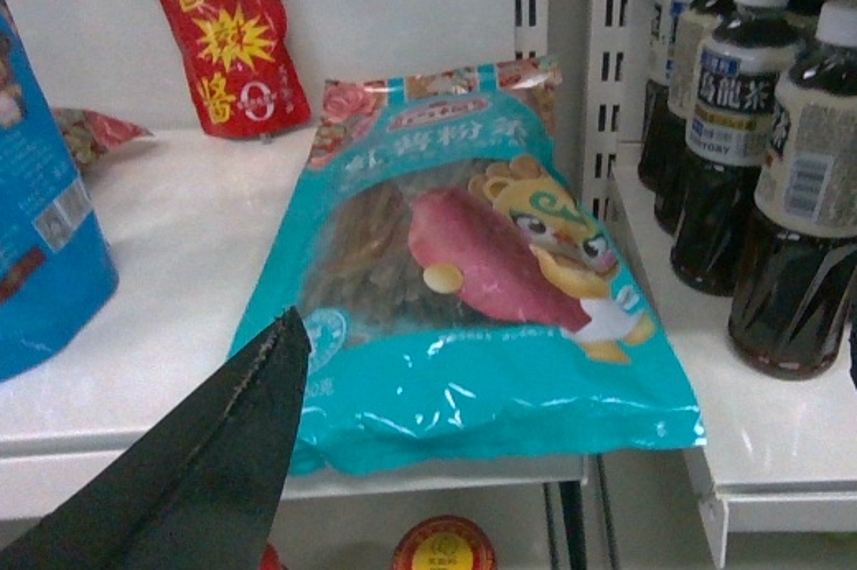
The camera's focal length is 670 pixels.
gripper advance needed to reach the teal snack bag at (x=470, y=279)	7 inches
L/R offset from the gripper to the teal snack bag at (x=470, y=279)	left: 1 inch
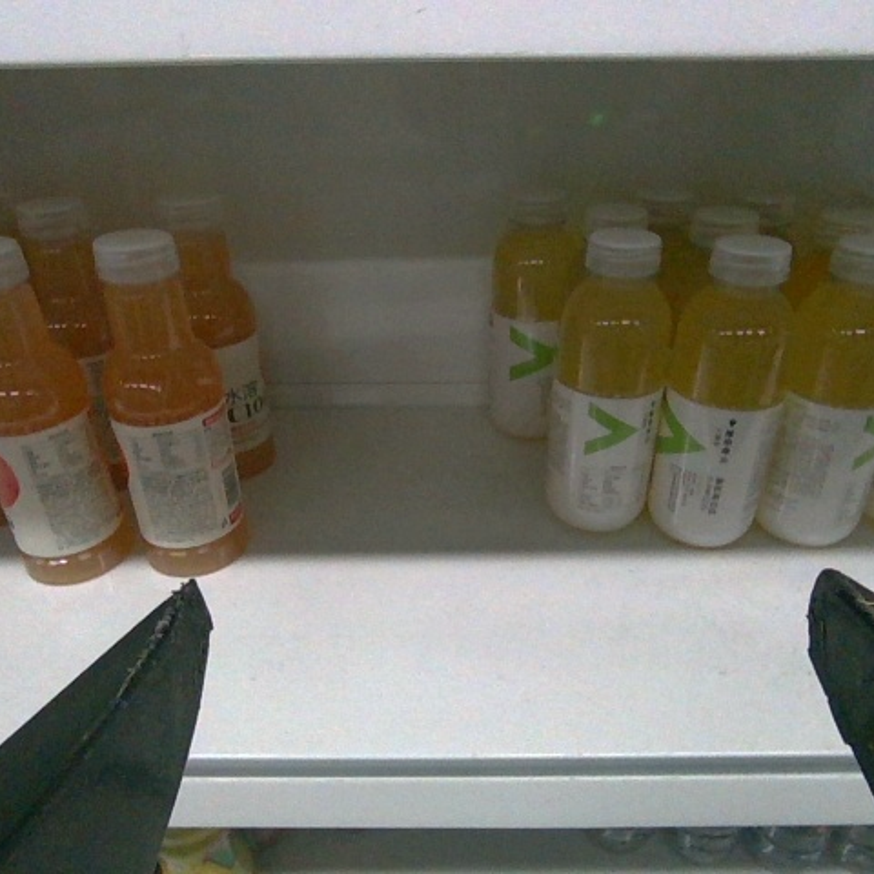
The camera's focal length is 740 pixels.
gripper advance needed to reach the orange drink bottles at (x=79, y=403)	11 inches
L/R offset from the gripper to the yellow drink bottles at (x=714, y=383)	right: 6 inches
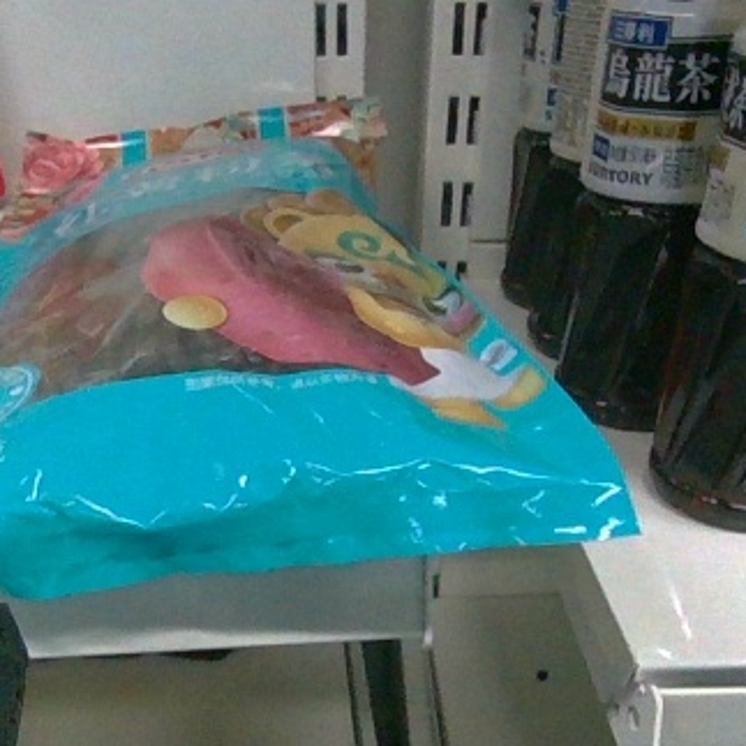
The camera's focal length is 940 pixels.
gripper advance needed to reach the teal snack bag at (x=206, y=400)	5 inches
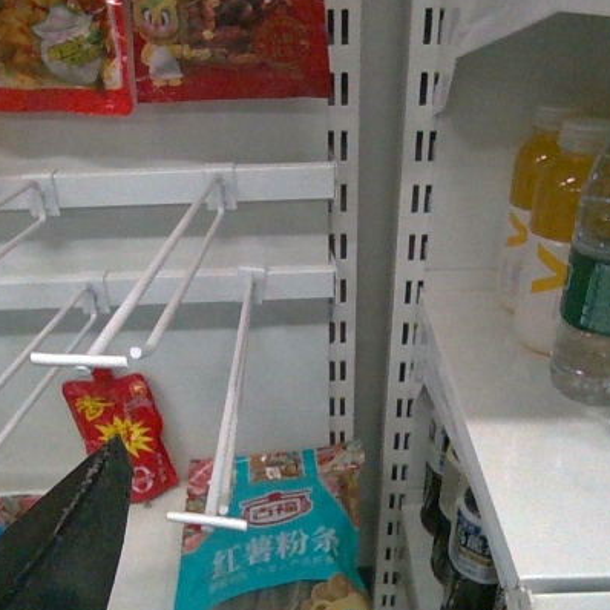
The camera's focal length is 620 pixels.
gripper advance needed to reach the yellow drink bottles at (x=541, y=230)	14 inches
